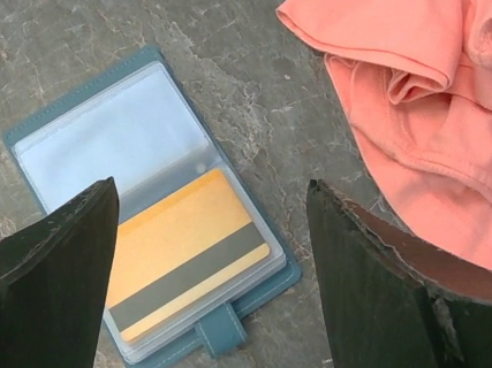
TCP lateral offset to the orange-gold credit card: 1.2 cm to the left
fingertips to the orange-gold credit card along approach axis: 3.8 cm
